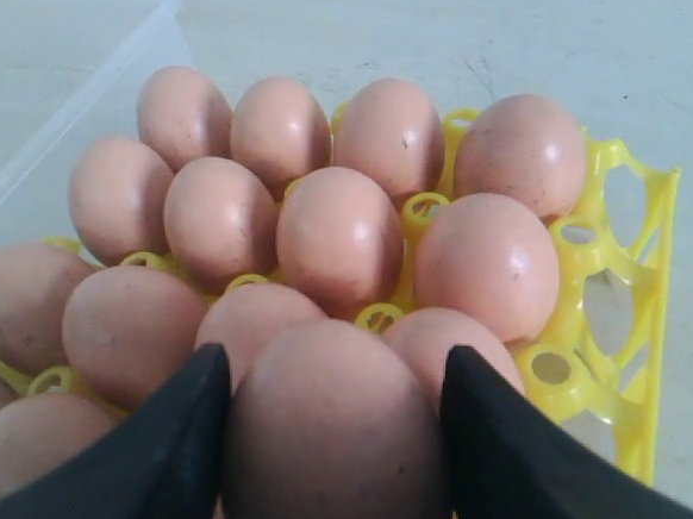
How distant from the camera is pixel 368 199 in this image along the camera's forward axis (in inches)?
7.01

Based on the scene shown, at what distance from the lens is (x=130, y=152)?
221mm

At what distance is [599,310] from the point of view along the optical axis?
0.704ft

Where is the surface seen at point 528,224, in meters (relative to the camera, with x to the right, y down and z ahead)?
(0.049, -0.010, 0.159)

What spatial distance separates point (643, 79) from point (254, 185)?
212 mm

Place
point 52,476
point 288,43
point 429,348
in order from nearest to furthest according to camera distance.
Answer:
point 52,476
point 429,348
point 288,43

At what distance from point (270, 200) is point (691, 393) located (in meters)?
0.15

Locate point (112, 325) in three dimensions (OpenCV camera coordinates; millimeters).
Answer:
(-67, 19, 169)

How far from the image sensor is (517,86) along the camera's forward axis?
0.31 metres

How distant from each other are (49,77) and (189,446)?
40.6cm

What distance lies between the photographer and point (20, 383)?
19.9 centimetres

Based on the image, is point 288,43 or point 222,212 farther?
point 288,43

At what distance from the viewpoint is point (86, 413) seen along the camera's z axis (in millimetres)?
160

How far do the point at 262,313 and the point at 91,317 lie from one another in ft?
0.18

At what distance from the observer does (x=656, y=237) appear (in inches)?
7.68

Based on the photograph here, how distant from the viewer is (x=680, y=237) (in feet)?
0.75

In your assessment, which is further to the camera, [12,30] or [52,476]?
[12,30]

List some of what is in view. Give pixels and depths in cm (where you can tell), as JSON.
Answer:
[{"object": "tray", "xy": [647, 243]}, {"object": "seated eggs", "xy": [341, 237], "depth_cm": 17.1}]
